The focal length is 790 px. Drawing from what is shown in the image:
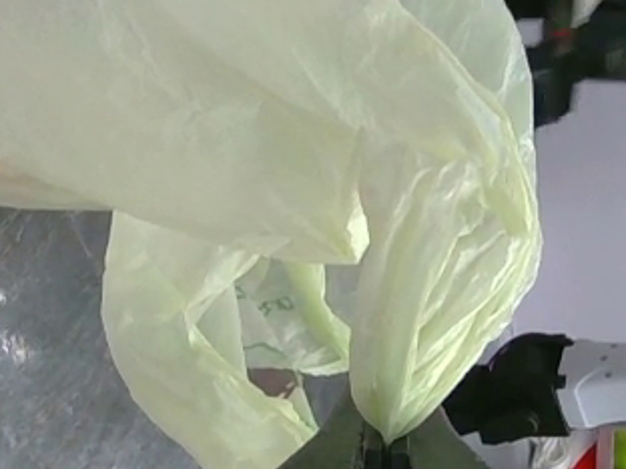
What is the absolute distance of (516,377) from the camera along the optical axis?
66.1 centimetres

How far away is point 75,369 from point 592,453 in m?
0.964

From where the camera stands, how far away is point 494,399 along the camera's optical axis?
66.8 centimetres

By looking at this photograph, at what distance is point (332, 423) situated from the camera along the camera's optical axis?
0.109 meters

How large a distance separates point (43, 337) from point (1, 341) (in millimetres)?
23

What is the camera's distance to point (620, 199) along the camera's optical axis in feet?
2.882

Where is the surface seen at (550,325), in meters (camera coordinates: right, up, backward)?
(0.310, -0.119, -0.994)

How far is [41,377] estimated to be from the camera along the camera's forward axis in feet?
1.182

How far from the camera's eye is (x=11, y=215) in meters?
0.349

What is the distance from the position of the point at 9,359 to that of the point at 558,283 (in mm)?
756

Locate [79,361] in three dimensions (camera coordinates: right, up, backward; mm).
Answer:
(-109, -60, -379)

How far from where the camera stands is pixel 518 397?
2.144 ft

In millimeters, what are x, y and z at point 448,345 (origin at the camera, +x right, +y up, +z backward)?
(21, -17, -121)

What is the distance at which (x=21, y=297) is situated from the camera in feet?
1.154

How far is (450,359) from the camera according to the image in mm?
121
